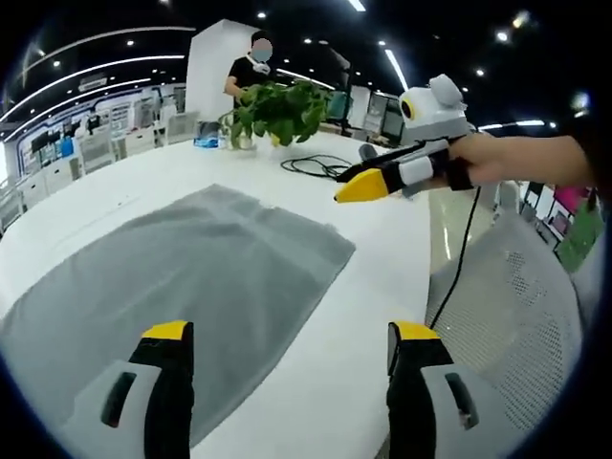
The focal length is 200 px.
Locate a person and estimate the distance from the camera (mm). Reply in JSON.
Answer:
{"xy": [247, 69], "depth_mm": 1168}

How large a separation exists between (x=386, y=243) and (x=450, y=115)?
0.235 m

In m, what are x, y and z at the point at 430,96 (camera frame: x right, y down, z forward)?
(0.139, -0.144, 0.143)

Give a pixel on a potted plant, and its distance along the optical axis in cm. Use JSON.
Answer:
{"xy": [277, 107], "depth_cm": 55.4}

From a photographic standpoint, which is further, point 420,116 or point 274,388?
point 420,116

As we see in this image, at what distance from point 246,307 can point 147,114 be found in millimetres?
3633

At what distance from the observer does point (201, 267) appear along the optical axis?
0.230 m

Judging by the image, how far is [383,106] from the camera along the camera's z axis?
489.8cm

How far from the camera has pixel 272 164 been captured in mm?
607

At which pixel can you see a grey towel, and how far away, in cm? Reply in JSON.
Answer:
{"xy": [182, 277], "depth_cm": 21.1}

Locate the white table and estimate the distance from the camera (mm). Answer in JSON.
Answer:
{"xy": [373, 316], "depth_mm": 205}

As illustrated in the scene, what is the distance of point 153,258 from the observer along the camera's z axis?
22.4 cm

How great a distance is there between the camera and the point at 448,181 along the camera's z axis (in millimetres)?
191

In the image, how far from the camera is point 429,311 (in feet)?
0.700

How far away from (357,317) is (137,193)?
53.0 centimetres

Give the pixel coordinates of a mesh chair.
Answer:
(521,306)

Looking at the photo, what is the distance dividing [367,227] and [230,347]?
30.5 centimetres

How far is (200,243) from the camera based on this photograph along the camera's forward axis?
0.267 m

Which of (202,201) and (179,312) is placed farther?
(202,201)

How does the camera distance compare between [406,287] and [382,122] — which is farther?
[382,122]

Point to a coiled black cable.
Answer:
[320,164]

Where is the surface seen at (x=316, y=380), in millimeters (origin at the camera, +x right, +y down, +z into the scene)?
(15, 128, 142)

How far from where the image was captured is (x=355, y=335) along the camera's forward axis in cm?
18.4
